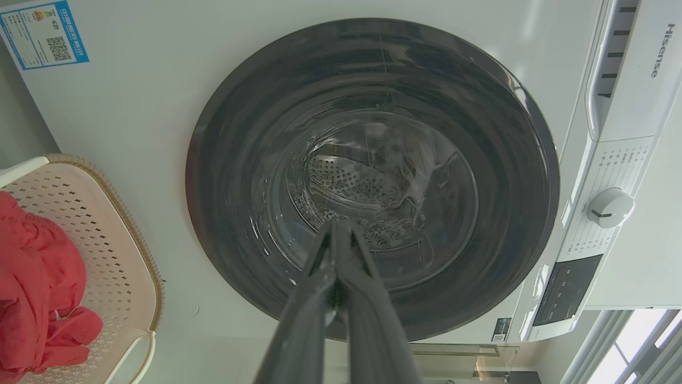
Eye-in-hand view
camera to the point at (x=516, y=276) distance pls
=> Looks like 16.8 inches.
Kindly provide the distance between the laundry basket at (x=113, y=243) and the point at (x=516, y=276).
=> About 22.3 inches apart.
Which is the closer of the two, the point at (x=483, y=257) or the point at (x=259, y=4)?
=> the point at (x=259, y=4)
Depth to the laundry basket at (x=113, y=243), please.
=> Approximately 16.9 inches.
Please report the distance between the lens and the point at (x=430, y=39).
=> It's roughly 12.6 inches from the lens.
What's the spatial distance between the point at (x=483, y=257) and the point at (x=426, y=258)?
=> Just about 3.3 inches.
